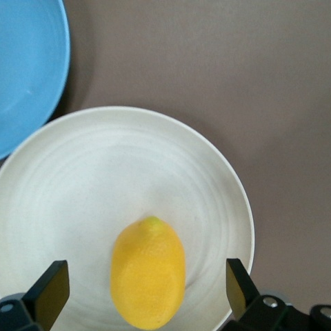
From the yellow-orange lemon at [148, 273], how far is the beige-pink plate at [80, 187]?
roughly 9.4 centimetres

Check whether the distance from the camera to the yellow-orange lemon at [148, 273] exceeds 10 centimetres. Write 1 for yes and 0 for no.
1

what depth is the point at [186, 202] at
roughly 23.4 centimetres

Report the depth value at the beige-pink plate at [80, 187].
roughly 23.2 centimetres

Q: distance between the point at [186, 202] and the point at [177, 212]?
roughly 1.2 centimetres

